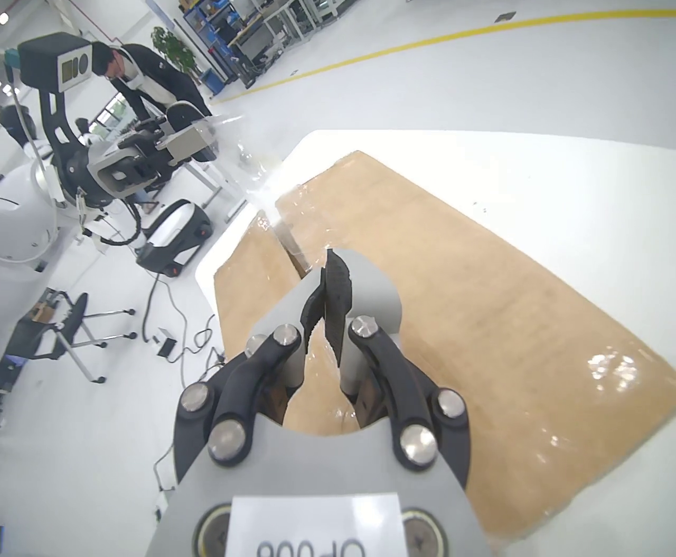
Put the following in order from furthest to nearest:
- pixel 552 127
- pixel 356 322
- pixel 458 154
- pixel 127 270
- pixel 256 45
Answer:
1. pixel 256 45
2. pixel 127 270
3. pixel 552 127
4. pixel 458 154
5. pixel 356 322

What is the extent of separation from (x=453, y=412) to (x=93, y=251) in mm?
5148

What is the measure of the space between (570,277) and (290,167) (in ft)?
2.29

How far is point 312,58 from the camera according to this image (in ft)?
10.84

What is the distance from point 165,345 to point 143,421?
0.44 meters

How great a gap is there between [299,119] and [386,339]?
9.513ft

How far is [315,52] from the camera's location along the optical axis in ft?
11.18

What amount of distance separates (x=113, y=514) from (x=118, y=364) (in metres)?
1.01

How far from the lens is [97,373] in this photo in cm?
196.6

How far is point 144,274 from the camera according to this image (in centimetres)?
245.6

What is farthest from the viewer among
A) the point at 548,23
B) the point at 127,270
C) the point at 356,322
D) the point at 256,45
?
the point at 256,45

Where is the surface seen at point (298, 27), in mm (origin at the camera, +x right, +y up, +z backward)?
(-509, 4024, -3927)

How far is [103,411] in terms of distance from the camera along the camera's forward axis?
1689 mm

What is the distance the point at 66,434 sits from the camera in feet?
5.91

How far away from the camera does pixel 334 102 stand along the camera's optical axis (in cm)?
228.0

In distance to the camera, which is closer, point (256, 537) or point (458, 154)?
point (256, 537)

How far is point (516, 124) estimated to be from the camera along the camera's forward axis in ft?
3.68

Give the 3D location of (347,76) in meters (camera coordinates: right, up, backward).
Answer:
(0.177, 1.929, -2.422)

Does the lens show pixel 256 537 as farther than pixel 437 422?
No

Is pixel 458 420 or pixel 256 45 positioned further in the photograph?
pixel 256 45

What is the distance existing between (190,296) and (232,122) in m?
1.89

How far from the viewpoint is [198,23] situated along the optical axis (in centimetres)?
407.5

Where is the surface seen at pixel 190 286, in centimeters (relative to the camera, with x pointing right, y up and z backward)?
(-105.8, -12.2, -192.5)
